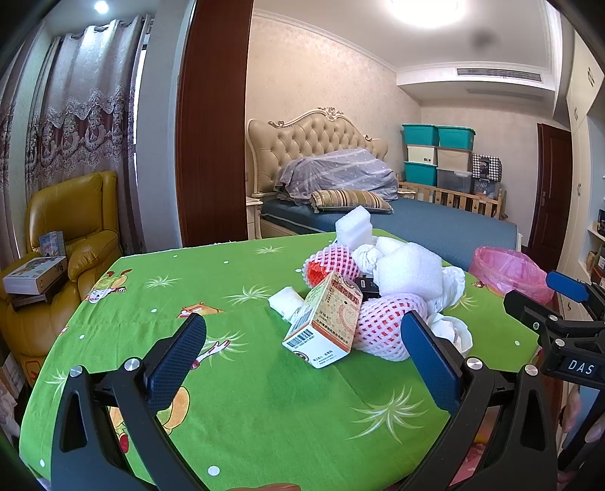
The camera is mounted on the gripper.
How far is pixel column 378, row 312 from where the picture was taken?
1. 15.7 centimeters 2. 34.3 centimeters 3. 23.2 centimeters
3
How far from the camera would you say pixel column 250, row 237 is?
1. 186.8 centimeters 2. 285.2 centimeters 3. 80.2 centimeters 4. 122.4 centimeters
1
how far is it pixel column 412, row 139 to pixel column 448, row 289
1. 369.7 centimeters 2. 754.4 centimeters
1
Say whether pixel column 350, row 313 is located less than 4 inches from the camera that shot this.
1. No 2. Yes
1
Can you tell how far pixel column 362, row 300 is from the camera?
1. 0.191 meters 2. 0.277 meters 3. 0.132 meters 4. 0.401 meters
2
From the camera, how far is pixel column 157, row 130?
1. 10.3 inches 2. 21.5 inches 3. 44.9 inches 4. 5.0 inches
3
